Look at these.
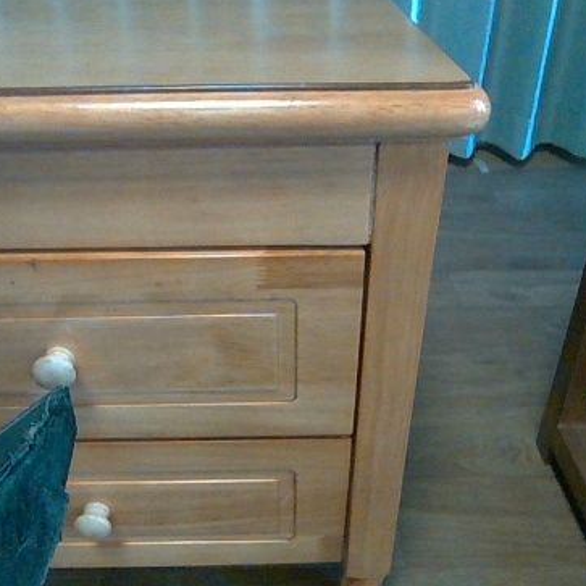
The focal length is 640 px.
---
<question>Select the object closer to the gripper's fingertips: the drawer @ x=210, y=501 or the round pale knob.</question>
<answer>round pale knob</answer>
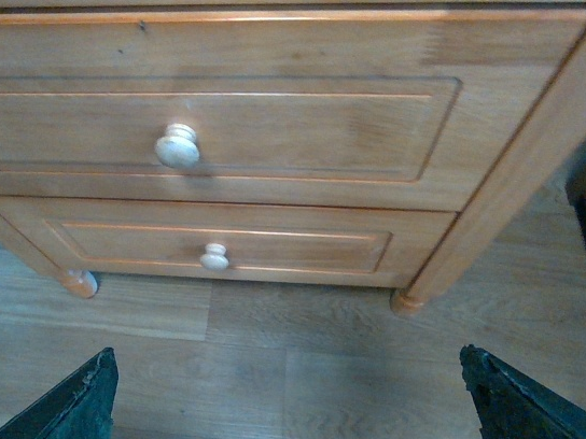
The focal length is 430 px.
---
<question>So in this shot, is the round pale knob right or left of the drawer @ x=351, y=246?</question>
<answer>left</answer>
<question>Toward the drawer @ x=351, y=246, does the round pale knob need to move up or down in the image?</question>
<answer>down</answer>
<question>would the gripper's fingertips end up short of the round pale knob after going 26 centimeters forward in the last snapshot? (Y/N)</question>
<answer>N.</answer>
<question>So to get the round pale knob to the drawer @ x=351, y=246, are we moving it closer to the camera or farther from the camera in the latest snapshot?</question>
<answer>farther</answer>
